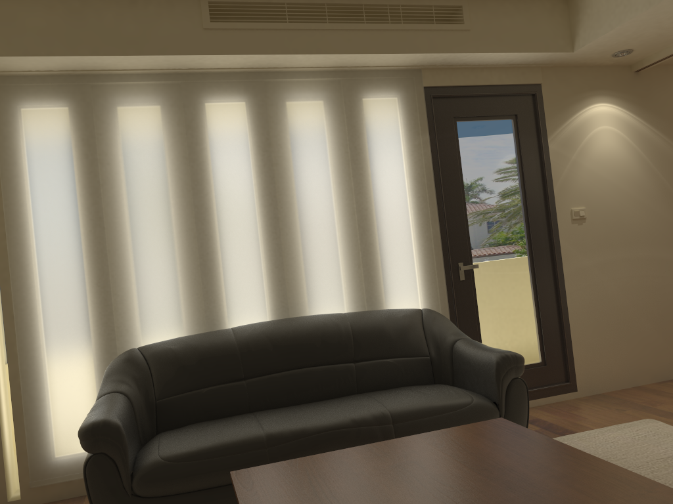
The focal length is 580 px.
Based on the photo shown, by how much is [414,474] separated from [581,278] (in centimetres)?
311

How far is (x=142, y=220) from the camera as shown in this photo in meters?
3.70

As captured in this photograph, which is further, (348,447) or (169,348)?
(169,348)

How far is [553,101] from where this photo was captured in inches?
181

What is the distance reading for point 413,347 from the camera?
12.1 feet

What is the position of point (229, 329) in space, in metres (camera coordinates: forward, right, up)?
(3.57, -0.66, -0.48)

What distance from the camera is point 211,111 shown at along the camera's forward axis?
12.6ft

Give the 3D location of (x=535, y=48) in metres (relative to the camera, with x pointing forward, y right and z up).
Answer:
(4.22, 1.44, 1.47)

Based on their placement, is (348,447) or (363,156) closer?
(348,447)

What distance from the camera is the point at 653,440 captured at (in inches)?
134

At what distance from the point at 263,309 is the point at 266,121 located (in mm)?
1273

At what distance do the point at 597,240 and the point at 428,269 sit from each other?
1.48 metres

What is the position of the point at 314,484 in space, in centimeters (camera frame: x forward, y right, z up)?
(202, -8, -81)

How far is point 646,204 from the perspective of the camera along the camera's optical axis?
478 cm

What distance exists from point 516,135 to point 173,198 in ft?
8.62

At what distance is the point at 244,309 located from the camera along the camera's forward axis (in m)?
3.84

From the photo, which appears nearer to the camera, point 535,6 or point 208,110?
point 208,110

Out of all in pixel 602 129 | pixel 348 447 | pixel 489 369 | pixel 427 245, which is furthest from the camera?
pixel 602 129

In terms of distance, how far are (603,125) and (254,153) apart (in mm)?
2837

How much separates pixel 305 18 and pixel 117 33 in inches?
49.2

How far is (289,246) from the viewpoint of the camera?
3946mm

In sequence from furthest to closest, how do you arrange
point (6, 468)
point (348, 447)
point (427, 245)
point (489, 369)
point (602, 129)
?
point (602, 129) → point (427, 245) → point (6, 468) → point (489, 369) → point (348, 447)

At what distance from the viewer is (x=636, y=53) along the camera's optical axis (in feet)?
14.7
